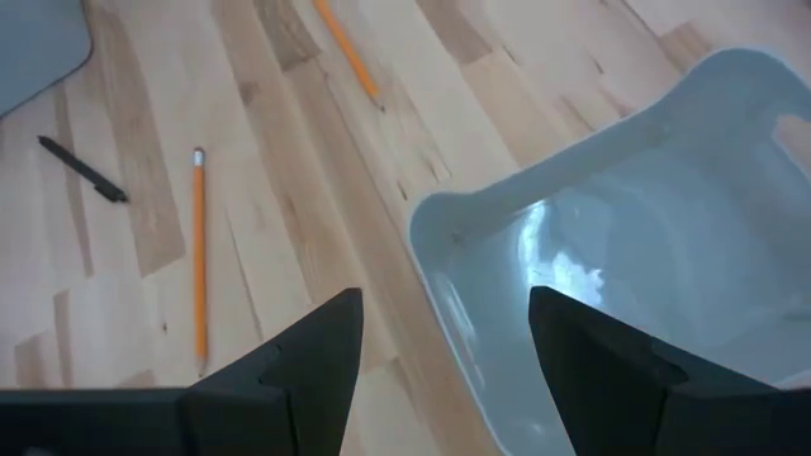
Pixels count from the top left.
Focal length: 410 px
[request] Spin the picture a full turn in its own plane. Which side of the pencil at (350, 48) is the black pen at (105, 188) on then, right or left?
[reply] Left.
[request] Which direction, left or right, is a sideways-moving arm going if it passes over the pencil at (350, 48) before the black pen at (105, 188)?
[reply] Left.
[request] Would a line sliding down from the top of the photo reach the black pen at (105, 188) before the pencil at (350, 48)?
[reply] No.
